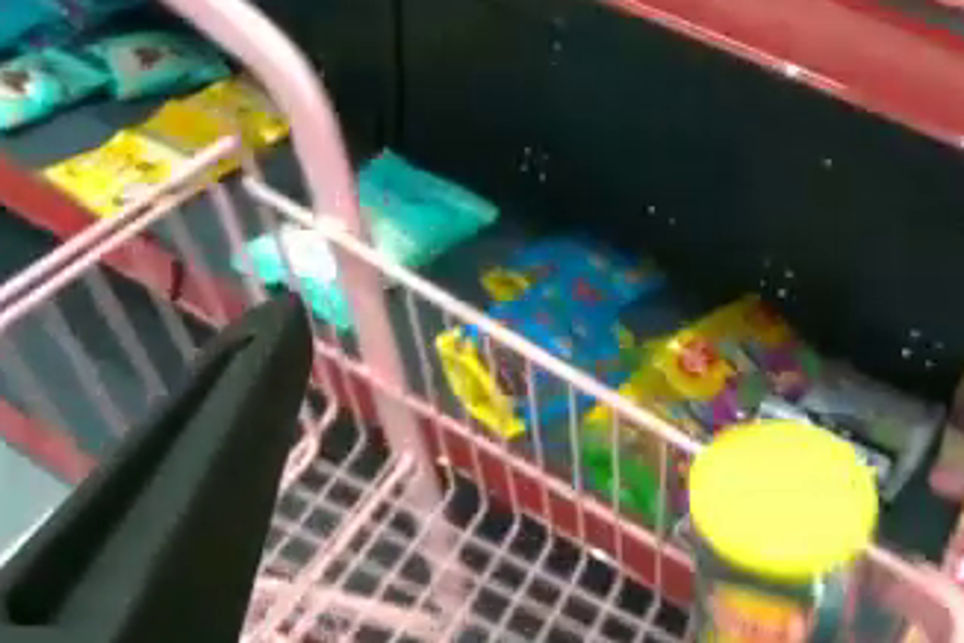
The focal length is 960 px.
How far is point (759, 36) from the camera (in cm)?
42.6
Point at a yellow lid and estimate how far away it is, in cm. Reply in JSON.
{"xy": [785, 502], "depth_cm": 35.5}
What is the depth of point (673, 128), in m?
0.84
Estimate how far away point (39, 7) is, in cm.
105.9
